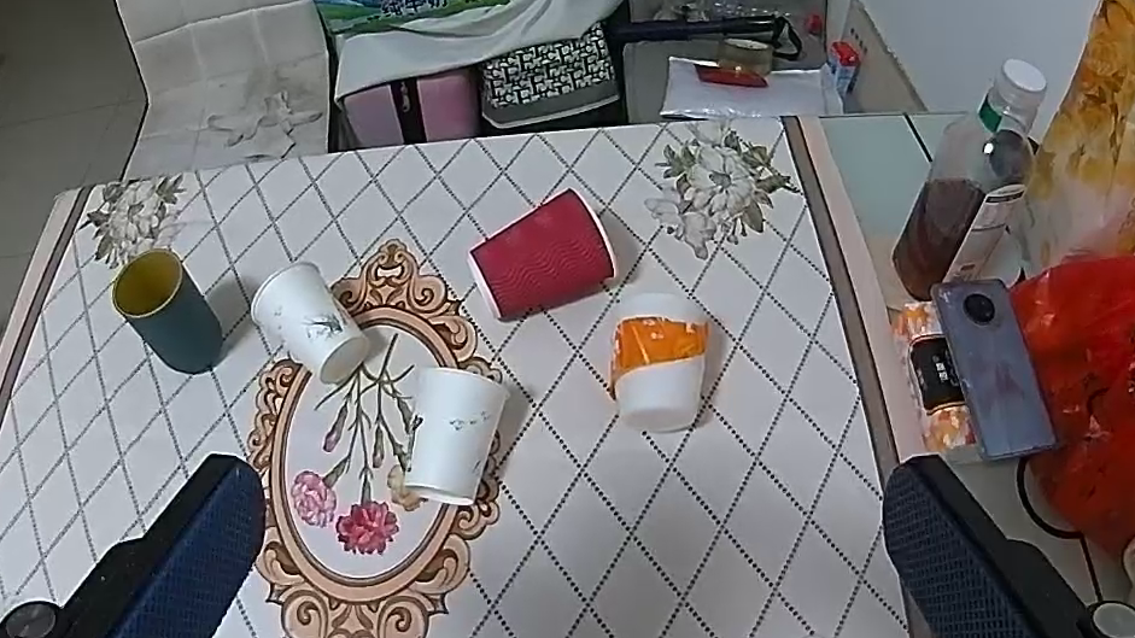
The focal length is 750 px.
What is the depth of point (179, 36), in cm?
134.5
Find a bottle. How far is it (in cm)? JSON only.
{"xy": [964, 200], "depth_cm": 58.4}
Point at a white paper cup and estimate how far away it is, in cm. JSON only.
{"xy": [311, 321], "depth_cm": 61.0}
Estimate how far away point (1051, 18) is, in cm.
72.6
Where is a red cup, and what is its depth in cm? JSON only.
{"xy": [545, 259], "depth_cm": 64.1}
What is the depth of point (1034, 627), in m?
0.066
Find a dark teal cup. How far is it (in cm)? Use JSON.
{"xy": [167, 311], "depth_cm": 56.6}
